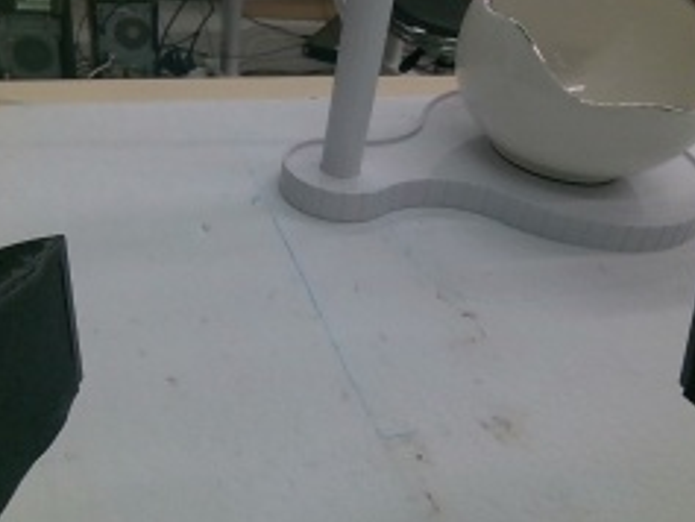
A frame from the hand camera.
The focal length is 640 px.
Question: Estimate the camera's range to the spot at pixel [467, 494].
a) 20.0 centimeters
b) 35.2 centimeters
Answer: a) 20.0 centimeters

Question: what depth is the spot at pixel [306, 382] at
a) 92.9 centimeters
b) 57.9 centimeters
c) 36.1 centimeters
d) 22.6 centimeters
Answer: d) 22.6 centimeters

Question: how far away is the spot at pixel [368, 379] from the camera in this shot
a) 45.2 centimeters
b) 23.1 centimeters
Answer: b) 23.1 centimeters

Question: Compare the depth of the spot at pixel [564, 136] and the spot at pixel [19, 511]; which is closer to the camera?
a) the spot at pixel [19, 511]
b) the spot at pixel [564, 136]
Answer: a) the spot at pixel [19, 511]

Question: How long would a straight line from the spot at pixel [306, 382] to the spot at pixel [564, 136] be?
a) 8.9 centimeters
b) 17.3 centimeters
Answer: b) 17.3 centimeters

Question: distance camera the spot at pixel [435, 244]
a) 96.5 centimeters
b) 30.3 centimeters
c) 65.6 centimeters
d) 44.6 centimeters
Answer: b) 30.3 centimeters

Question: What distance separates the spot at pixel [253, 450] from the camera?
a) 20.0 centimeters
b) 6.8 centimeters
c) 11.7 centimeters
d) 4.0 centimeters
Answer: a) 20.0 centimeters

